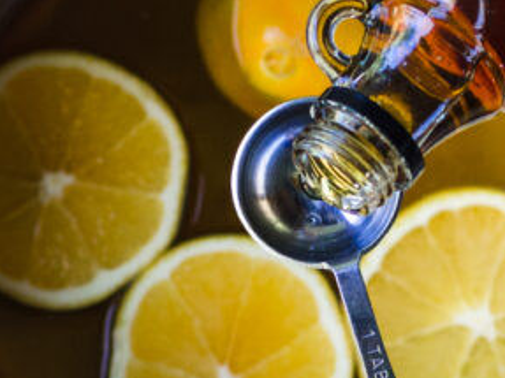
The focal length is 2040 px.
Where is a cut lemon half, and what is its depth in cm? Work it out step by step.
Location: (60, 178)
Opposite edges: (0, 290), (120, 67)
Apparent size = sqrt((120 - 0)^2 + (290 - 67)^2) = 253 px
Actual size ≈ 6.8 cm
Depth = focal length * actual size / apparent size = 2040 * 6.8 / 253 = 54.8 cm
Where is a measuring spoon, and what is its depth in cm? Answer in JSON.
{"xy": [319, 243], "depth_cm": 51.7}
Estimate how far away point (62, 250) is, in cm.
55.1
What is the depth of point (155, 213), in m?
0.554
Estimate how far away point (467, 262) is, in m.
0.549
